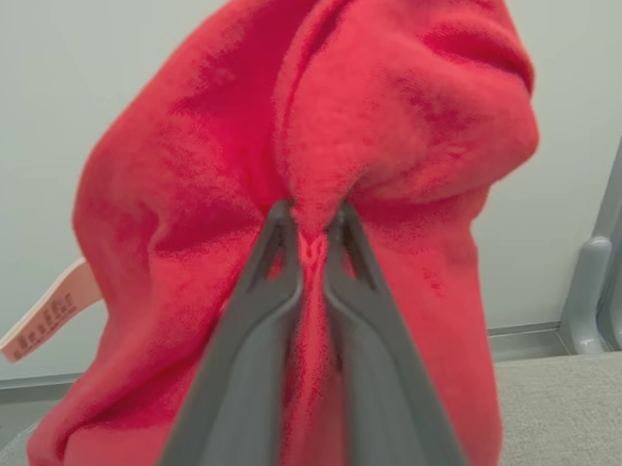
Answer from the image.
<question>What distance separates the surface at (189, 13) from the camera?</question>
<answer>About 16.0 inches</answer>
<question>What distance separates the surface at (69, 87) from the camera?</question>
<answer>About 17.0 inches</answer>
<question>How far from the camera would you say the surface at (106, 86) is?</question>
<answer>About 17.2 inches</answer>
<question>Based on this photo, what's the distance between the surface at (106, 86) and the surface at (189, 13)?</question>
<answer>About 3.9 inches</answer>
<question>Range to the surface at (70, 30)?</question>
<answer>About 15.7 inches</answer>
